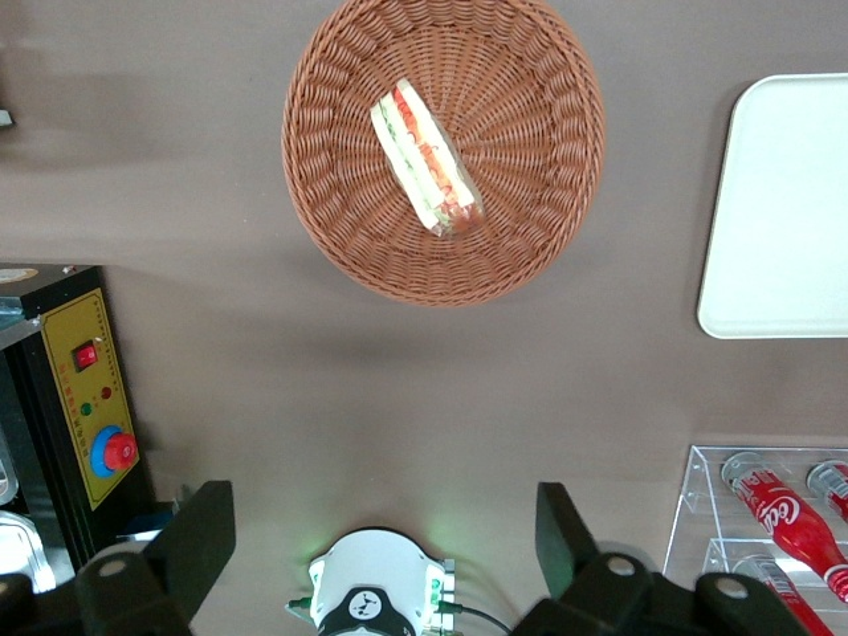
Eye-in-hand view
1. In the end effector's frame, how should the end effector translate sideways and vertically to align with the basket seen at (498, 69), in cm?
To line the gripper up with the basket seen at (498, 69) in its own frame, it should move 8.1 cm to the right and 23.5 cm up.
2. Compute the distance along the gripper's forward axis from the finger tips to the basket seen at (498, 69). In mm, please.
Ignoring sideways offset, the basket seen at (498, 69) is ahead of the fingertips along the gripper's pointing direction by 358 mm.
